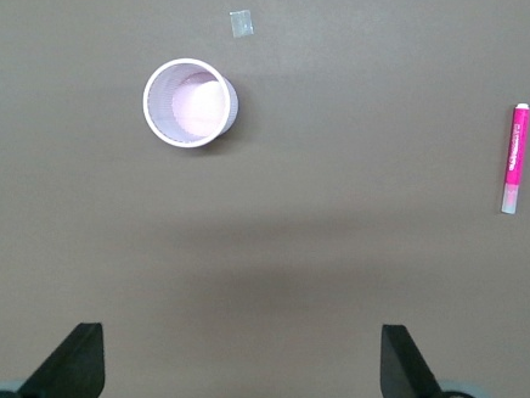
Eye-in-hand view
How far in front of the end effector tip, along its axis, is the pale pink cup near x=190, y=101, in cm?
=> Roughly 40.8 cm ahead of the tips.
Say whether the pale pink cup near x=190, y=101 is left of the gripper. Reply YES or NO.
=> YES
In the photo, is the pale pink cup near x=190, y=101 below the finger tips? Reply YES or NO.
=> NO.
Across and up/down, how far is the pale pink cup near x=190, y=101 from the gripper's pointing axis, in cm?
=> Move 9.0 cm to the left and 9.3 cm up.
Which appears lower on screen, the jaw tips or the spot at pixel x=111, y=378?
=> In the image, the spot at pixel x=111, y=378 appears lower than the jaw tips.
